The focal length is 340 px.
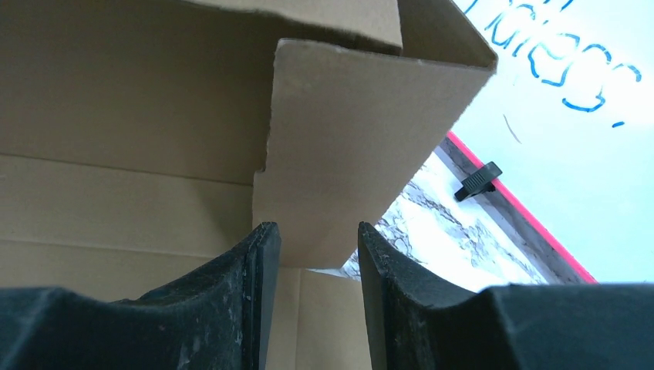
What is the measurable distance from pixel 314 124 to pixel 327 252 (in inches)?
4.50

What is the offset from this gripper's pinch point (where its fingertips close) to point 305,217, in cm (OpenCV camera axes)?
(-0.6, -0.4, 1.9)

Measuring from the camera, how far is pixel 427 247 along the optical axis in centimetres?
26.0

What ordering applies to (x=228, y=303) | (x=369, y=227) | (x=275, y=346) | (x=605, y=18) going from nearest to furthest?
(x=228, y=303), (x=369, y=227), (x=275, y=346), (x=605, y=18)

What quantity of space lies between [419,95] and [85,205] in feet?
0.760

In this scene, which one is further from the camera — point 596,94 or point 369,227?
point 596,94

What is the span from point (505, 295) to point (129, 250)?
0.768 feet

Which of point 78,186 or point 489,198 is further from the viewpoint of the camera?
point 489,198

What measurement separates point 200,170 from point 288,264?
0.094 m

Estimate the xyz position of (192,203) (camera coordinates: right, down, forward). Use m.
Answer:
(-0.099, 0.012, 0.241)

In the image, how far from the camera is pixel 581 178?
246mm

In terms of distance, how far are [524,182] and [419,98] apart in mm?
209

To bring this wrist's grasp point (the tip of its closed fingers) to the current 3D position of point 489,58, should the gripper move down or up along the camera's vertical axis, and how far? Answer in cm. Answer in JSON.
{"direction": "up", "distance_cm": 5.5}

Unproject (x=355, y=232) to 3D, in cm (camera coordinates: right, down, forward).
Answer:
(1.5, 2.5, 18.4)

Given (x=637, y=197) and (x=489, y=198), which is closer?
(x=637, y=197)

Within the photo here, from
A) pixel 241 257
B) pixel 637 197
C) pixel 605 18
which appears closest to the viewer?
pixel 241 257

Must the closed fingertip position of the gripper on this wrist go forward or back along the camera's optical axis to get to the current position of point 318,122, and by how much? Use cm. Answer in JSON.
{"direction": "back", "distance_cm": 3.8}

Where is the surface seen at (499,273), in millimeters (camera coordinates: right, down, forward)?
(133, 67, 260)

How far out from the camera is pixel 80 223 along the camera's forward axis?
0.712ft

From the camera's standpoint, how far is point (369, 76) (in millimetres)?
94

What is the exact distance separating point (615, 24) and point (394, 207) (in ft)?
0.700

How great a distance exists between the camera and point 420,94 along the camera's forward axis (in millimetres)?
100

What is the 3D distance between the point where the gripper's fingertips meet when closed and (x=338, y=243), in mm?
51

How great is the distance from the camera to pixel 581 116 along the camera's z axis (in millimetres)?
251

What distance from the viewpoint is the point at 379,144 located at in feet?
0.394

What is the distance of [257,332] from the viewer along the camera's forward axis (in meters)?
0.106

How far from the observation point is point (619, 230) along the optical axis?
0.232m
